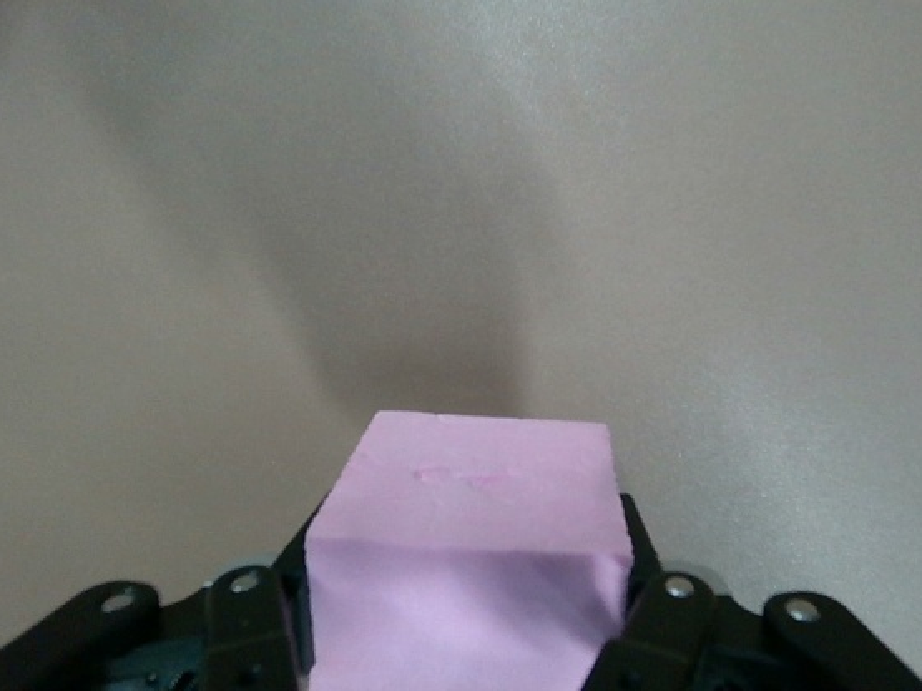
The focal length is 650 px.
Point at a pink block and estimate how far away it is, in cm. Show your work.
Location: (469, 557)
Edge pixels: (306, 551), (630, 551)
Size in the image = 630 − 306 = 324 px
Physical size ≈ 5.9 cm
Distance = focal length × physical size ÷ size in the image = 650 × 5.9 ÷ 324 = 11.8 cm
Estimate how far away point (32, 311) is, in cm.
25.2
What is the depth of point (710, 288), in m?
0.23
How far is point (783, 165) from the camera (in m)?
0.23
